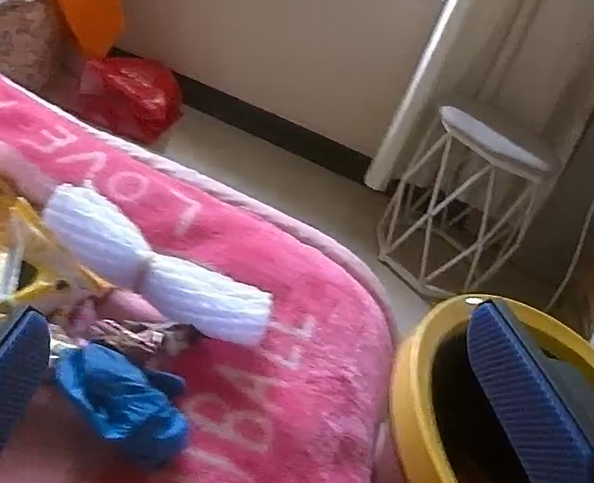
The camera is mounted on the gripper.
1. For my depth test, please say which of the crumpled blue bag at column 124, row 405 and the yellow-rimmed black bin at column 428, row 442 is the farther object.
The yellow-rimmed black bin, it's more distant.
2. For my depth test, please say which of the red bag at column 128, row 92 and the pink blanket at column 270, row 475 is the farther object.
The red bag, it's more distant.
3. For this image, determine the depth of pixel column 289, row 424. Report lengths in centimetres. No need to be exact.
28 centimetres.
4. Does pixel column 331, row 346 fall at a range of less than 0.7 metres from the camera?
yes
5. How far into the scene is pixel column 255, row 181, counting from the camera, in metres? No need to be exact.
Approximately 1.46 metres.
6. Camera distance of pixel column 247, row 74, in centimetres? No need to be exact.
About 156 centimetres from the camera.
